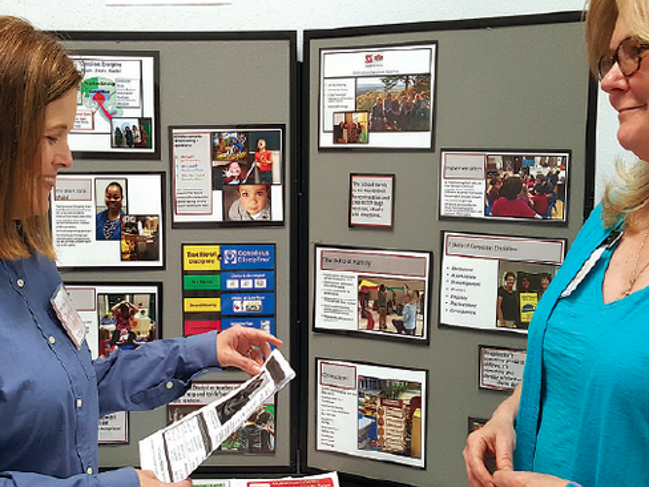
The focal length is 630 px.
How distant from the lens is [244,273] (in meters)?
1.77

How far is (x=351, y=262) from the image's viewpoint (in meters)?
1.75

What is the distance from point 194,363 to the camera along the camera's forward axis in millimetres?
1413

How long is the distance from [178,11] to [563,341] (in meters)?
1.37

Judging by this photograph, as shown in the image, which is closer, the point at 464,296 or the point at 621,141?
the point at 621,141

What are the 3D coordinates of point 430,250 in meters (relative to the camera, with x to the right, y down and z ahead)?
(0.28, 0.02, 1.68)

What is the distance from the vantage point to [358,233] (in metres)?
1.74

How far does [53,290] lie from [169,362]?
0.33 meters

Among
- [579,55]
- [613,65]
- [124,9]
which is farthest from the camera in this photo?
[124,9]

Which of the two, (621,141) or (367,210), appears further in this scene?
(367,210)

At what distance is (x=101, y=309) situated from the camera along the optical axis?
1.75m

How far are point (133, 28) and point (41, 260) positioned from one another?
3.01 ft

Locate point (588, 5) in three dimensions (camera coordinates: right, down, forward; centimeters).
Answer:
(48, -43, 117)

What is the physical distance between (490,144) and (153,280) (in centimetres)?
97

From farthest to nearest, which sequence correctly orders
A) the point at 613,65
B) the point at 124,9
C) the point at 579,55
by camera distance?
the point at 124,9, the point at 579,55, the point at 613,65

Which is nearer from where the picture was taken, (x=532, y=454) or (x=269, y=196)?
(x=532, y=454)

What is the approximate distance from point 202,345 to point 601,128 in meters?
1.21

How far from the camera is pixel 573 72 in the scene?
1.50m

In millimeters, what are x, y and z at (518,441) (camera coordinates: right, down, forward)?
(357, 365, 1201)

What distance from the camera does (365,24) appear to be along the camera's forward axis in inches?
71.9

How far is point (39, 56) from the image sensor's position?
3.22 ft

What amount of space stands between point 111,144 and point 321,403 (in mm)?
931

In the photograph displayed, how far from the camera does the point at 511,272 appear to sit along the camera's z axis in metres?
1.61
